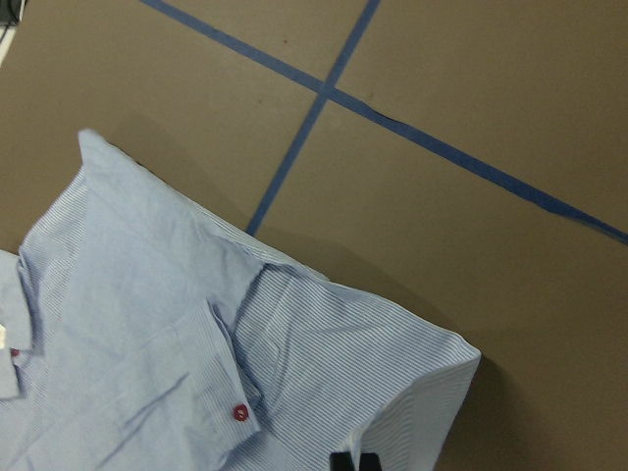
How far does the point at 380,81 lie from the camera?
1.161 ft

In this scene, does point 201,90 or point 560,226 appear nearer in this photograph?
point 560,226

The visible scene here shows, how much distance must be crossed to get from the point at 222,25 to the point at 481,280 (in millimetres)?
318

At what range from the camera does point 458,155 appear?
32.6 centimetres

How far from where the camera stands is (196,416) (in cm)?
37.7

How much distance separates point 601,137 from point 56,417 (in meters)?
0.532

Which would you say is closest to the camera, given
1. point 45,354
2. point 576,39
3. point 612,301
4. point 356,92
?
point 612,301

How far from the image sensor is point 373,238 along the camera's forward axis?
34.5cm

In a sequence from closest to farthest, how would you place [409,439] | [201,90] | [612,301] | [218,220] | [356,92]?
[409,439] < [612,301] < [356,92] < [218,220] < [201,90]

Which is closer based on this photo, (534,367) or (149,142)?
(534,367)

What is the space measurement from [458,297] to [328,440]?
0.146 m

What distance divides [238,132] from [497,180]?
0.714ft

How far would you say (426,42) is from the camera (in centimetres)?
34.2

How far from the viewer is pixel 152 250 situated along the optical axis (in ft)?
1.360

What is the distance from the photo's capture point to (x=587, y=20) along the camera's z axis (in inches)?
11.87

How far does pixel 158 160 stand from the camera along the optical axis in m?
0.432

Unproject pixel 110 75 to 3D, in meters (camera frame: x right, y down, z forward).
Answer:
(-0.211, -0.164, 0.466)

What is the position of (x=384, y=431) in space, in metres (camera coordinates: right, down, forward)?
(0.029, 0.082, 0.189)

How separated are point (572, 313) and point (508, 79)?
16.4 cm

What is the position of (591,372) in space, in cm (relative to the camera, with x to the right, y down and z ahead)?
(17.3, 8.7, 28.4)

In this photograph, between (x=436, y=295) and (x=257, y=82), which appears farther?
(x=257, y=82)

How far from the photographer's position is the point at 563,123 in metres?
0.302

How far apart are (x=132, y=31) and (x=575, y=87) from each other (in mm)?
406
